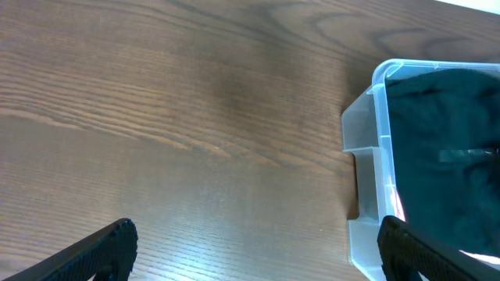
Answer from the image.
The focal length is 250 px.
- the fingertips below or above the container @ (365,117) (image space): below
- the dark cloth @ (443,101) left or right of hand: right
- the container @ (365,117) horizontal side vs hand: right
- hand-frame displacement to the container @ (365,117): right by 0.143 m; down by 0.041 m; forward by 0.230 m
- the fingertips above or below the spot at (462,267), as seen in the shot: above
